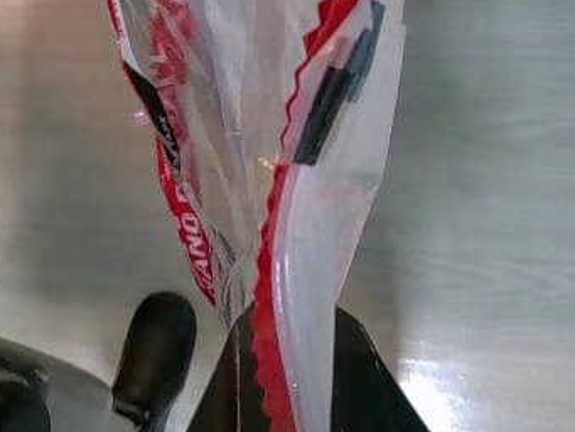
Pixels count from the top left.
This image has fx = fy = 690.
Relative to the camera, is the point at x=425, y=358 nearer than the point at x=289, y=250? nope
What is the true 3D distance from the point at x=263, y=289 to the point at x=425, y=358 in inches? Tell me briefly. Best guess: 24in.
what is distance of the point at x=299, y=95 to the camera
Measure in inches. Answer in a sentence. It's 3in away.
